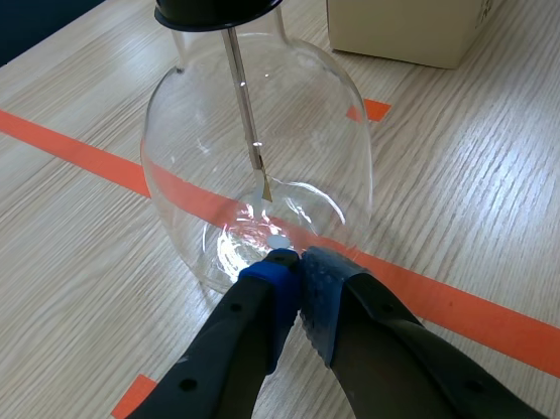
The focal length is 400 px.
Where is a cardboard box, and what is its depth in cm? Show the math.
Position in the image: (430, 32)
Opposite edges: (329, 34), (476, 34)
Size in the image = 476 − 329 = 147 px
True size ≈ 10.0 cm
Depth = focal length × true size / size in the image = 400 × 10.0 / 147 = 27.2 cm
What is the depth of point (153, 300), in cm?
19.7
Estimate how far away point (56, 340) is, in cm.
19.3
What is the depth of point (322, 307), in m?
0.11
